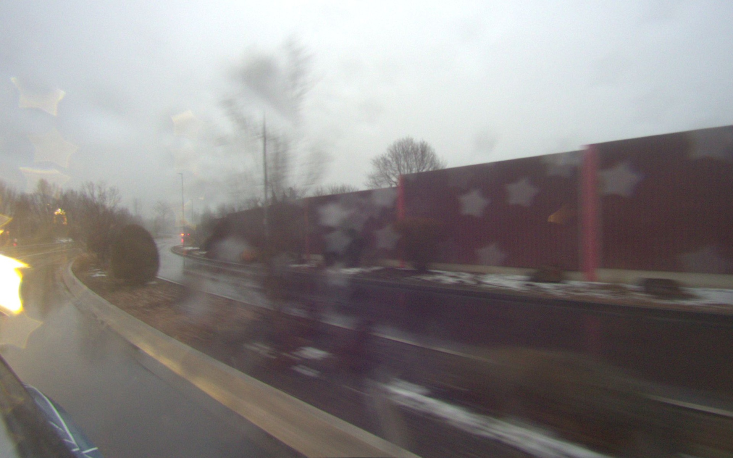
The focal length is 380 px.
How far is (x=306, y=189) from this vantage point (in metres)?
5.06

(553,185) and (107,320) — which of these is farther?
(107,320)

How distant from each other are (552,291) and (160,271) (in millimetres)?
10047

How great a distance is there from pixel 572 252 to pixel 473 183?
10.9ft

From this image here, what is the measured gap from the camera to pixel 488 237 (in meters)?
11.3

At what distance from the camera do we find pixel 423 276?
11.0 meters

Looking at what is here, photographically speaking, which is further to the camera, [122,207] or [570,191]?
[122,207]

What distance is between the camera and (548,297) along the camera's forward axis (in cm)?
792

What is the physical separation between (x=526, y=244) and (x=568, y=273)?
1290mm

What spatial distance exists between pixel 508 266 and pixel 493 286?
2.08 m

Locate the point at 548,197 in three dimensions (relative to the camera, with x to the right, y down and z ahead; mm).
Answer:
(4977, -780, 10126)

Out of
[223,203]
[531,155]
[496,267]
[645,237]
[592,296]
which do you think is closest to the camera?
[223,203]

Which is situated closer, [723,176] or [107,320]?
[723,176]

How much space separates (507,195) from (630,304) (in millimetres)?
4600

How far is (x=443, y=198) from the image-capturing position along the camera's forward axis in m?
12.3

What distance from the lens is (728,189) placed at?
7.75 meters

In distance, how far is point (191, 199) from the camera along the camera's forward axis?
1711 inches

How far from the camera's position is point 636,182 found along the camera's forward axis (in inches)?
345

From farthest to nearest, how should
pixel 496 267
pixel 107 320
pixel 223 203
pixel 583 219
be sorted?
pixel 107 320 > pixel 496 267 > pixel 583 219 > pixel 223 203

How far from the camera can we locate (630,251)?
8865 mm

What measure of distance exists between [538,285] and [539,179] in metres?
2.91

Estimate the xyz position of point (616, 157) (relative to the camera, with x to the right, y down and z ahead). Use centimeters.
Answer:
(606, -161, 903)

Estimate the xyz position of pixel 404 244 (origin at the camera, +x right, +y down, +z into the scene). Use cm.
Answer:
(129, 48, 1139)
